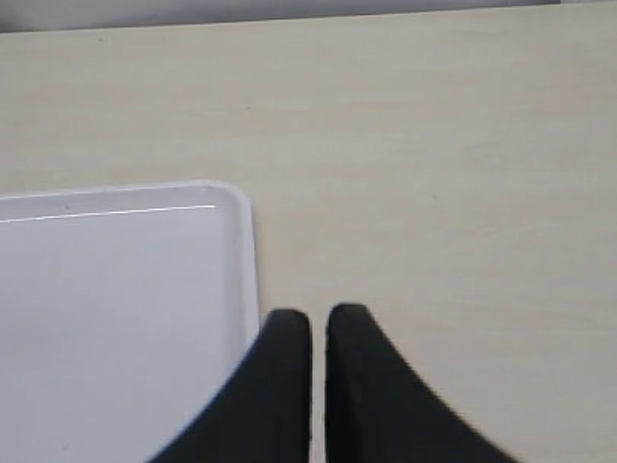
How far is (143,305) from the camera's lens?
0.390 metres

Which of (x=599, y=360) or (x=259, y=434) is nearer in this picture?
(x=259, y=434)

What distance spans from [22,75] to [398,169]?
33.7 centimetres

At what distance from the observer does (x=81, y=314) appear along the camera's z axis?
385mm

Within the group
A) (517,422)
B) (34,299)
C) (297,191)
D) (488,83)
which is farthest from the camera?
(488,83)

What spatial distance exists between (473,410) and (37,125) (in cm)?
37.9

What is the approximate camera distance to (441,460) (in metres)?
0.073

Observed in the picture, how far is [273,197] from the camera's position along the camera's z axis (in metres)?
0.467

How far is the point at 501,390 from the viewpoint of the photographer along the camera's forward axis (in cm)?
34.4

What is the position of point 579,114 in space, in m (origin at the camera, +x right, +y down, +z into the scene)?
(0.193, -0.083, 0.537)

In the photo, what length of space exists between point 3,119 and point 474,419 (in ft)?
1.348

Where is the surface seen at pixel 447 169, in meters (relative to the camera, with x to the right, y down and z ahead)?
(0.090, -0.040, 0.487)

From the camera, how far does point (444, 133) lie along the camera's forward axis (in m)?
0.524

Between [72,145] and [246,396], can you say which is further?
[72,145]

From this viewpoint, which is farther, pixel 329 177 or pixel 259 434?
pixel 329 177

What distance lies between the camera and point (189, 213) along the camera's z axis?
1.474 feet

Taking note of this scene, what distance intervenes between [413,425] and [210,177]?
0.418 metres

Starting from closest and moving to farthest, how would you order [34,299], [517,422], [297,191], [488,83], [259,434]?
[259,434] → [517,422] → [34,299] → [297,191] → [488,83]

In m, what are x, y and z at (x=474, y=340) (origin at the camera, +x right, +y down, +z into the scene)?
(0.080, 0.052, 0.367)

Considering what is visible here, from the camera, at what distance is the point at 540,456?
0.317m

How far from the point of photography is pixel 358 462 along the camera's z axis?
3.05 inches

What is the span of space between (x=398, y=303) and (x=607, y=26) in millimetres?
410

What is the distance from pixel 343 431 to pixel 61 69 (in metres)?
0.595
